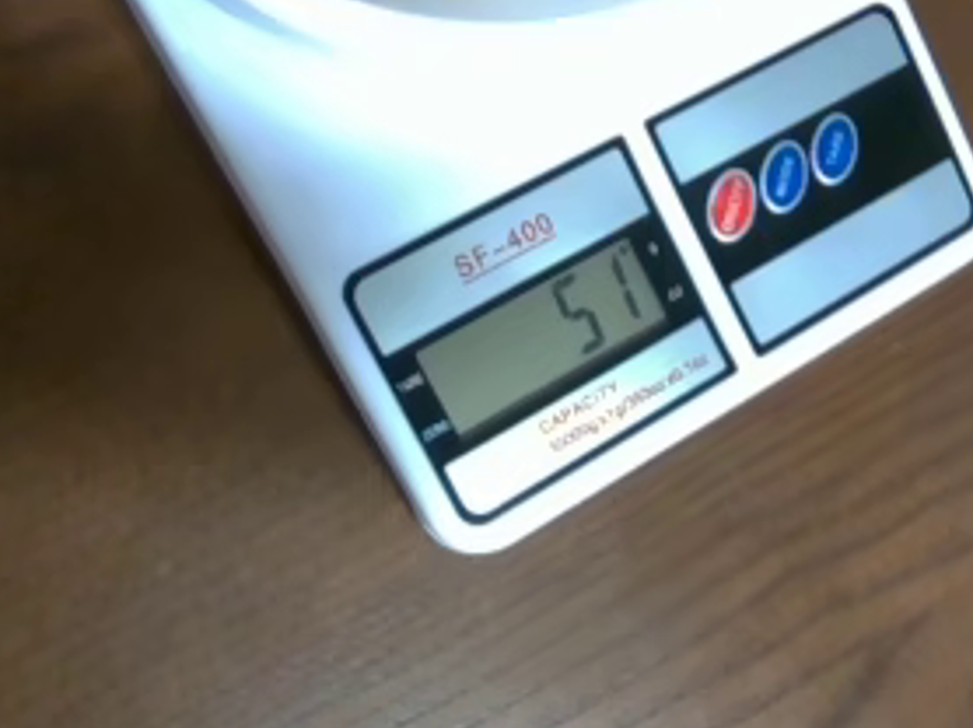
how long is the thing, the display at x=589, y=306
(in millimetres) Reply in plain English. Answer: It measures roughly 50 mm.
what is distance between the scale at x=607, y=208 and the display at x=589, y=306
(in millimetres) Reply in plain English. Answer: That's roughly 21 mm.
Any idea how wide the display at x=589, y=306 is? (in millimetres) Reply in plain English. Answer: Maybe 19 mm.
